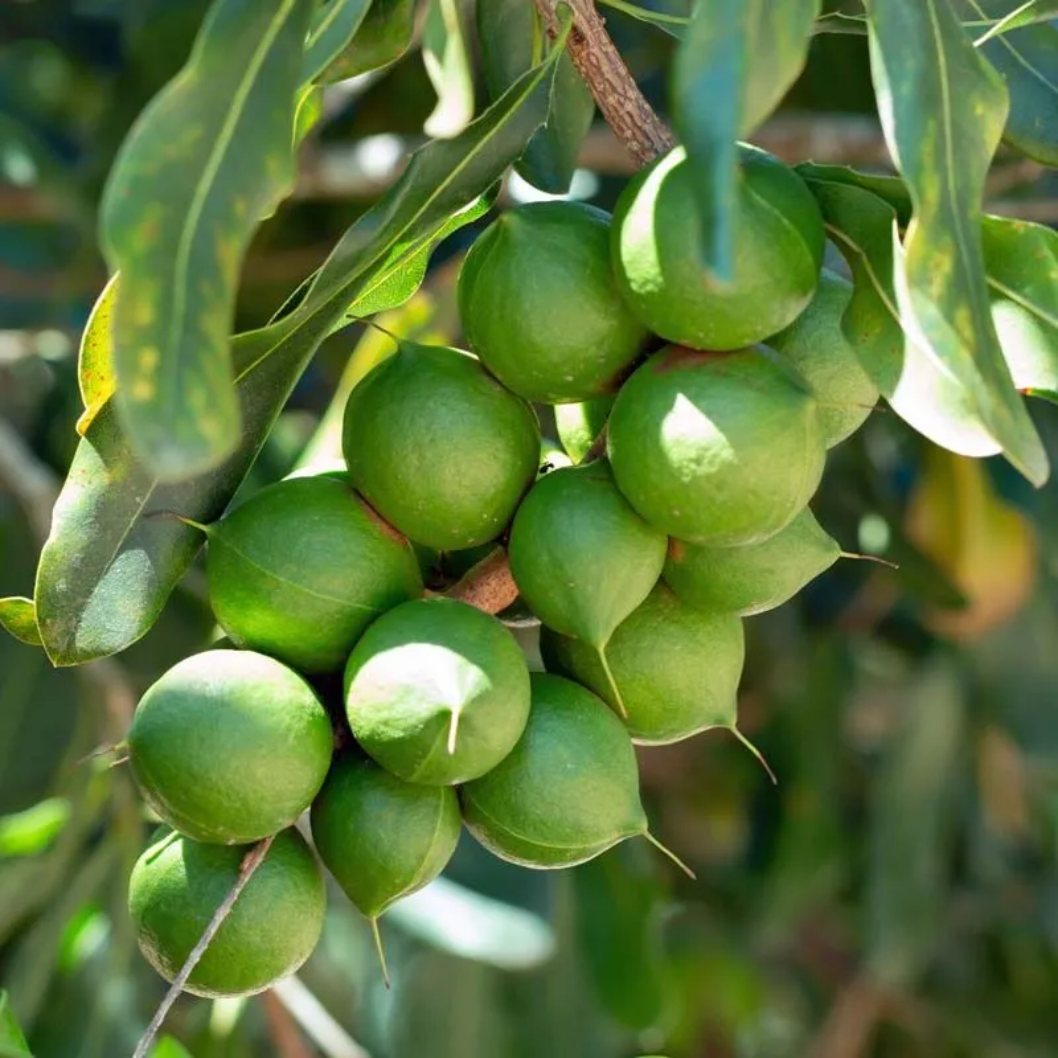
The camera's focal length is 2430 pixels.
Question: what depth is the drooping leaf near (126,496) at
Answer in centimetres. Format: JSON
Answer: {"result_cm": 37.8}

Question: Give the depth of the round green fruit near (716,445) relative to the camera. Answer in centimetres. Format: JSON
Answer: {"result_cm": 35.7}

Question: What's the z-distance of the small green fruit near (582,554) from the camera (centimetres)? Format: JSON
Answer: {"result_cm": 36.1}

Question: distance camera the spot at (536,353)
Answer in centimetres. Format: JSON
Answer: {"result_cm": 37.1}

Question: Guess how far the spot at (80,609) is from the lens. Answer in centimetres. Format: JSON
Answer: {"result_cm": 37.8}

